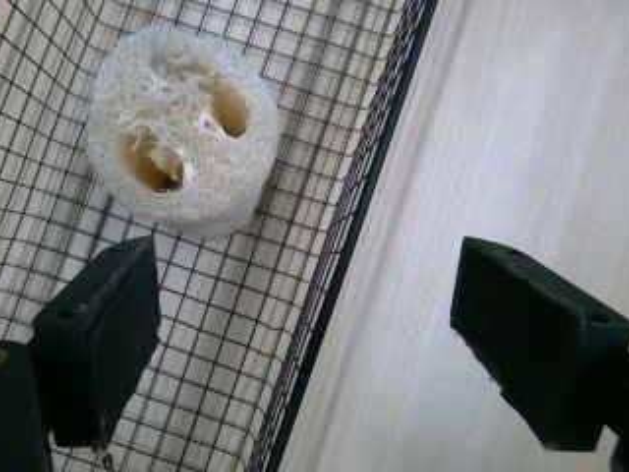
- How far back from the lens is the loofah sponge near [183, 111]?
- 13.5 cm.
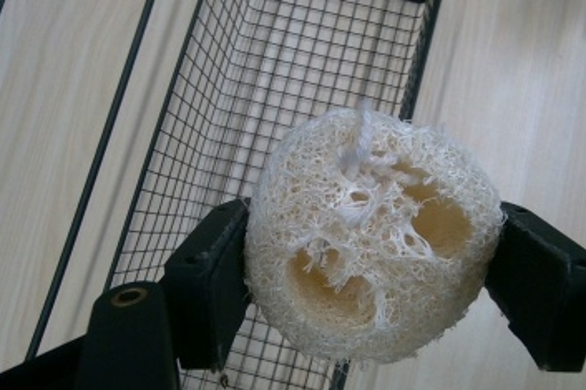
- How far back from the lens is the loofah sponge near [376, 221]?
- 7.8 cm.
